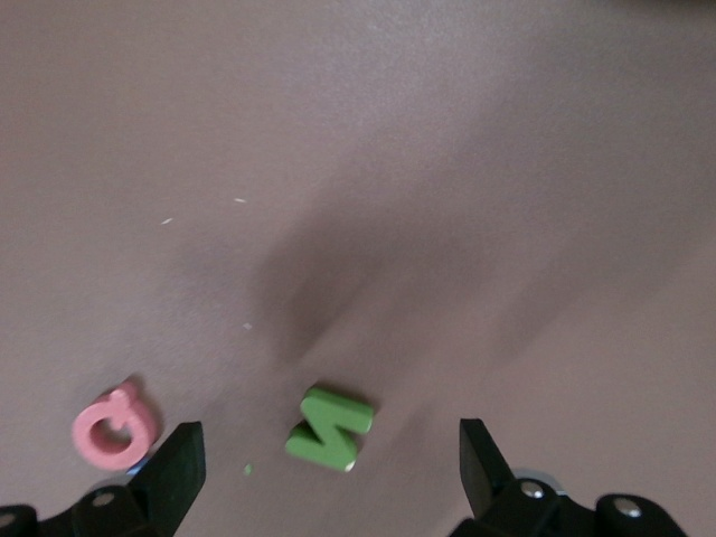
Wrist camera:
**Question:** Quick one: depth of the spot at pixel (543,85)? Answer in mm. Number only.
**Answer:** 164

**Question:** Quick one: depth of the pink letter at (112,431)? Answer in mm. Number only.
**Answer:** 195

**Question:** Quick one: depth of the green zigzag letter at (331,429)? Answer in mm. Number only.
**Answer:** 190

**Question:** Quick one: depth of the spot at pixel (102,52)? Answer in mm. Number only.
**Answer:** 161

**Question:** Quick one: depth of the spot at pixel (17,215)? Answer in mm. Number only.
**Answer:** 174

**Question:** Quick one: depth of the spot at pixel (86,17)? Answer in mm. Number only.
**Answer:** 159

